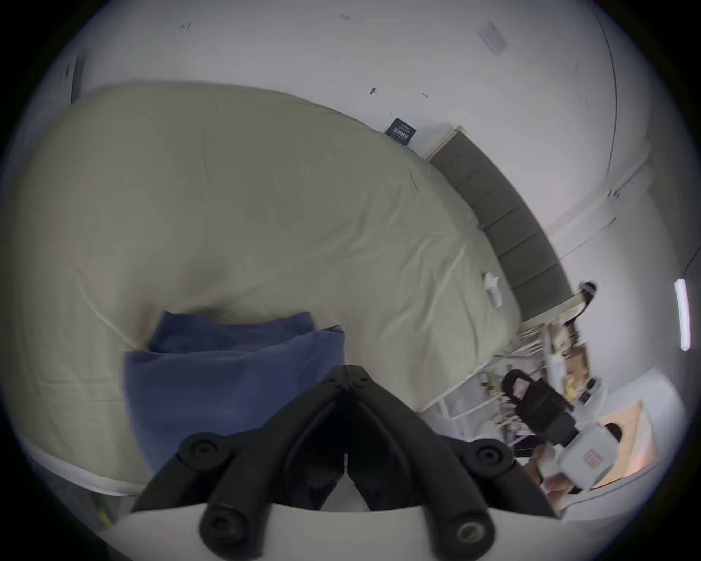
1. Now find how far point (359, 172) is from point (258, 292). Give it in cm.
42.3 centimetres
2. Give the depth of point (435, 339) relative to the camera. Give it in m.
0.357 metres
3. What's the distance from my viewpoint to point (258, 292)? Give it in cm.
21.9 centimetres
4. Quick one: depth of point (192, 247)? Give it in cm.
19.3 centimetres
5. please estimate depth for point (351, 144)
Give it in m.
0.577 metres
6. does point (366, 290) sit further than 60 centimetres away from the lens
nope
